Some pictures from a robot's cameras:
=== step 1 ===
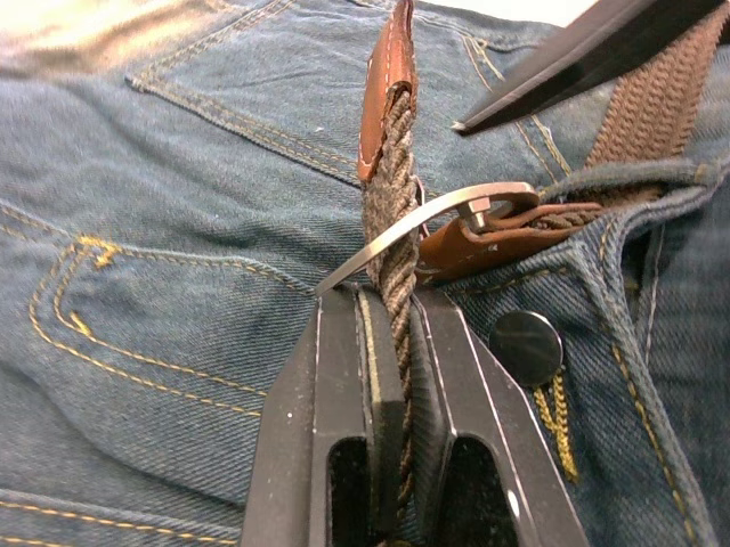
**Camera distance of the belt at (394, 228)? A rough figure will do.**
81 mm

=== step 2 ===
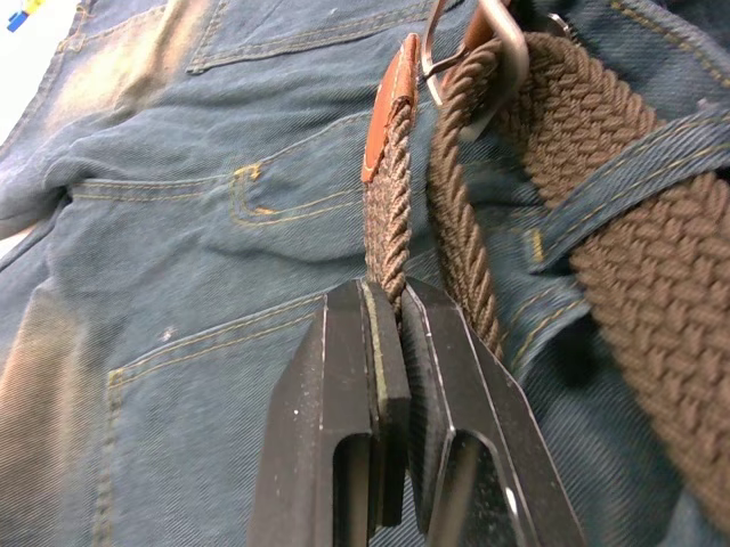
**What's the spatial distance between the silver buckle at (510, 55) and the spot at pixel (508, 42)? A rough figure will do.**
6 mm

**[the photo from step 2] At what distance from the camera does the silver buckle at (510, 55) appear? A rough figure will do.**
110 mm

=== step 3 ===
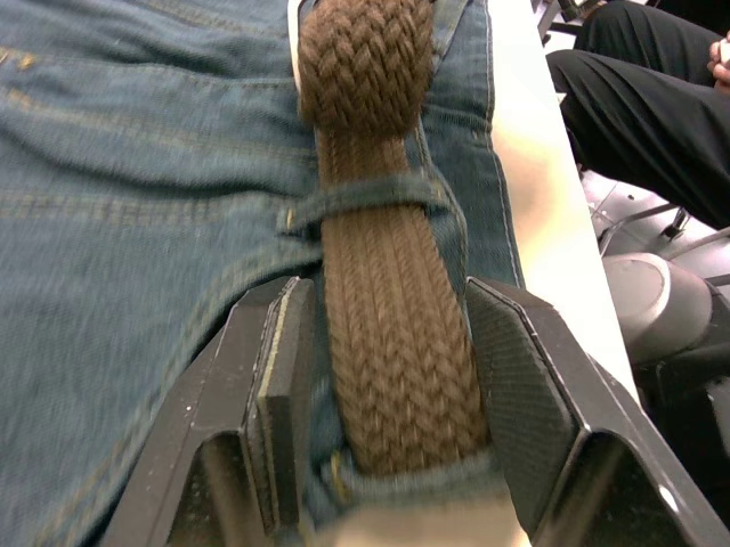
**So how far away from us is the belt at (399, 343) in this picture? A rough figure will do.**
100 mm

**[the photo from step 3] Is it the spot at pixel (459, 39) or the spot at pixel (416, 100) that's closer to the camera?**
the spot at pixel (416, 100)

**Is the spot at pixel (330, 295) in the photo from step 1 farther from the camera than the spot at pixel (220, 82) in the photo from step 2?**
no

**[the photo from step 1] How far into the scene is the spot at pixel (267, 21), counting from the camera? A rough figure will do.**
272 mm

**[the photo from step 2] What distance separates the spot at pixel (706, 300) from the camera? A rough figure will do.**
86 mm

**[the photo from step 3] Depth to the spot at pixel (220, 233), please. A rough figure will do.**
153 mm

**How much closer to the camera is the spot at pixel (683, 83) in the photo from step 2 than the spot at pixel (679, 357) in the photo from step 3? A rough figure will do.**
200 mm

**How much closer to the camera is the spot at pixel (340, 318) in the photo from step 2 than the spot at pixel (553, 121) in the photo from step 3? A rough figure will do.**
203 mm

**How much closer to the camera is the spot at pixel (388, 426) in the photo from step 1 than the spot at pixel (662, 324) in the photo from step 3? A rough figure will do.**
264 mm

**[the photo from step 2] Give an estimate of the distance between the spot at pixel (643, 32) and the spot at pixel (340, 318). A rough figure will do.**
124 mm

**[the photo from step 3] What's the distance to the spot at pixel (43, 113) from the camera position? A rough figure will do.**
169 mm

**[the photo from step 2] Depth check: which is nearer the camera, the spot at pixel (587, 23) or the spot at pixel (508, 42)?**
the spot at pixel (508, 42)

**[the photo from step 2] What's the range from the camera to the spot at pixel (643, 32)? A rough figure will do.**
126 mm

